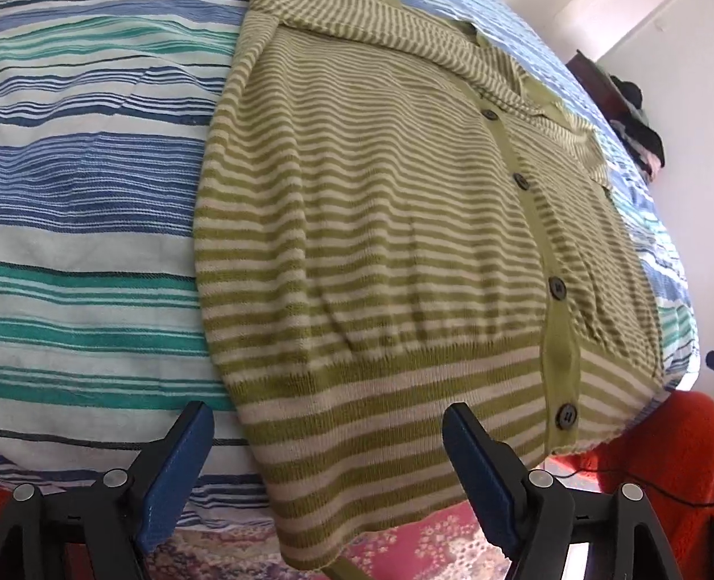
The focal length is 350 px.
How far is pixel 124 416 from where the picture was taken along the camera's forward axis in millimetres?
97

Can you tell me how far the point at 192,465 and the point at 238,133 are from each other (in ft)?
0.478

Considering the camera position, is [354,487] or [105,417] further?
[354,487]

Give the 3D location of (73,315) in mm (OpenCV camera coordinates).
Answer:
(-102, 7, 95)

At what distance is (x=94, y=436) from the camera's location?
0.090m

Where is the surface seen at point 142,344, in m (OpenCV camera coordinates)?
(-0.077, 0.019, 0.108)

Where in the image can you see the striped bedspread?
[18,209]

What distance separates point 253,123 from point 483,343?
0.533 ft

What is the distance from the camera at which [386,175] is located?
17.6cm

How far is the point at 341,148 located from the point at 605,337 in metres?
0.242

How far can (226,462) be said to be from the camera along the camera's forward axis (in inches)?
4.61

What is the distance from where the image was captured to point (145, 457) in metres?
0.071

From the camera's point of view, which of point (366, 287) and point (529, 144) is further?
point (529, 144)

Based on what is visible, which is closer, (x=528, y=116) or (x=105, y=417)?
(x=105, y=417)

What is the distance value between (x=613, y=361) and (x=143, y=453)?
312 mm

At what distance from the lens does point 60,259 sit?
0.318ft

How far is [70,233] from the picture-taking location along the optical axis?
10.1cm

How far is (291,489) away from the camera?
0.117 meters
